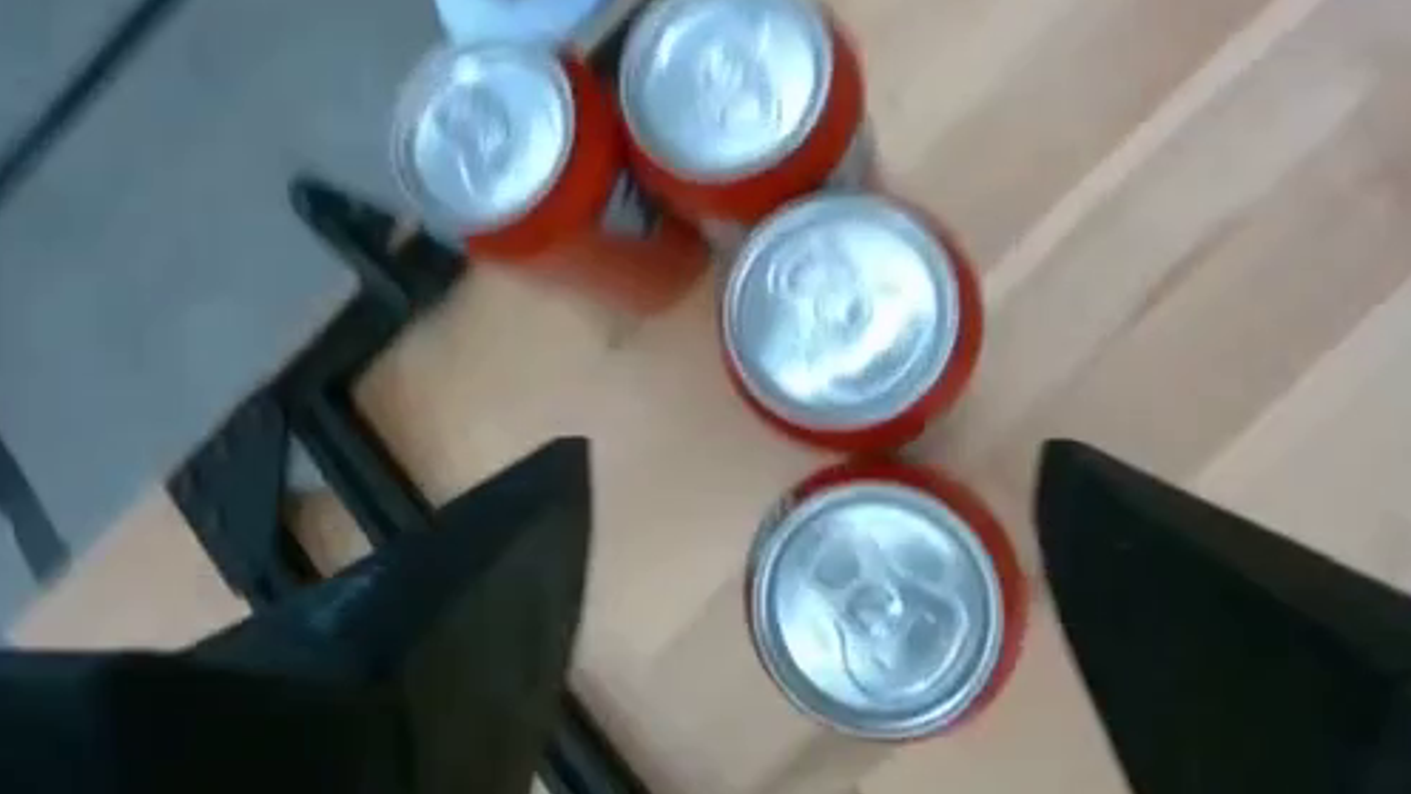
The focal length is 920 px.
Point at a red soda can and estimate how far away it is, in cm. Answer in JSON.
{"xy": [888, 590], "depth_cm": 20.3}
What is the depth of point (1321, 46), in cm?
31.0
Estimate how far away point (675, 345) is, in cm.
35.3
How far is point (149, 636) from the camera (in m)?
0.390
